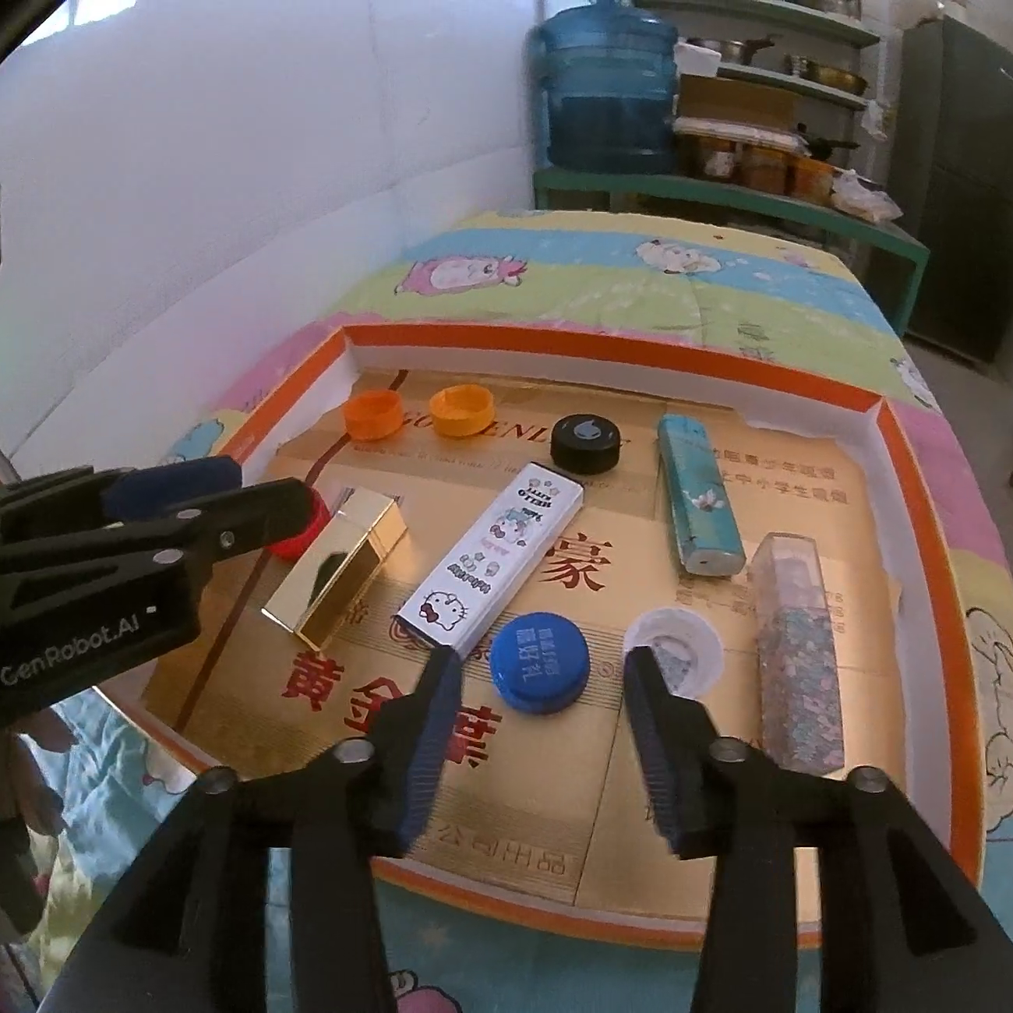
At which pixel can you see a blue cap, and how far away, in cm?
(541, 661), 13 cm
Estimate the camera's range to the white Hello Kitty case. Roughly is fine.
~16 cm
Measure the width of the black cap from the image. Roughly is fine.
~3 cm
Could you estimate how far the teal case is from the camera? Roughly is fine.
~17 cm
